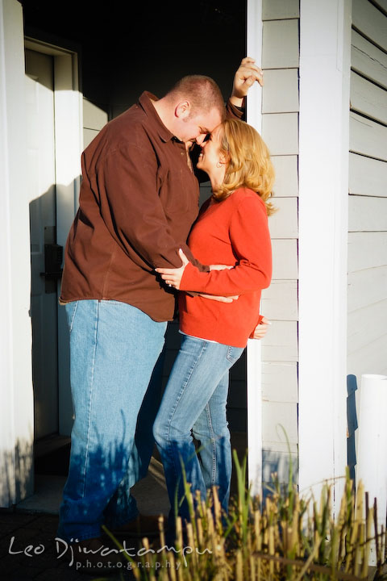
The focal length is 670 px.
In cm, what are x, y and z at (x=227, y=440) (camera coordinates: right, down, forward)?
(14, 61, 272)

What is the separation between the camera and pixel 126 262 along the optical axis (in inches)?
99.9

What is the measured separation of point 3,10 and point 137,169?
1282mm

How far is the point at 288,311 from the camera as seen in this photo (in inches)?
108

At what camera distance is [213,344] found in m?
2.49

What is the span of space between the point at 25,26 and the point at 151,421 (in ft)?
7.32

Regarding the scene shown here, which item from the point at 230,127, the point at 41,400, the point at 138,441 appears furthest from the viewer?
the point at 41,400

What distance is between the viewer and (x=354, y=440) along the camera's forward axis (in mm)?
3295

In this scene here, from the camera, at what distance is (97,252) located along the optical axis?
8.31 ft

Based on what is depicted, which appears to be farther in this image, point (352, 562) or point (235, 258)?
point (235, 258)

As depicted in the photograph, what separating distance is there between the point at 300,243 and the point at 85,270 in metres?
0.87

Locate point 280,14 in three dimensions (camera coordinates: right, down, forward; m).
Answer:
(0.34, -1.10, 2.65)

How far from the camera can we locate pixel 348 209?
9.53 feet

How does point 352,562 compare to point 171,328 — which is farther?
point 171,328

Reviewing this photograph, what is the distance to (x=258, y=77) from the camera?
263 cm

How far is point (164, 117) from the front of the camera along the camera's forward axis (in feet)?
8.54

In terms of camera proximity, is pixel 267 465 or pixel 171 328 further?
pixel 171 328

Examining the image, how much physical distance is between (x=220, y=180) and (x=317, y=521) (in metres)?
1.31

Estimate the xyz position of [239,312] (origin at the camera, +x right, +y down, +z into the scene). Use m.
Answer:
(0.17, 0.08, 2.52)

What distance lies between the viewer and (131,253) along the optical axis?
8.23 feet

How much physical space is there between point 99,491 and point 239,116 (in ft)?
5.36

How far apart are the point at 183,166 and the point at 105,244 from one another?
45cm

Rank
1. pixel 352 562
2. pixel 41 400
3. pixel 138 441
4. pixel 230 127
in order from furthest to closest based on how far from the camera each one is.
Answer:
pixel 41 400, pixel 138 441, pixel 230 127, pixel 352 562
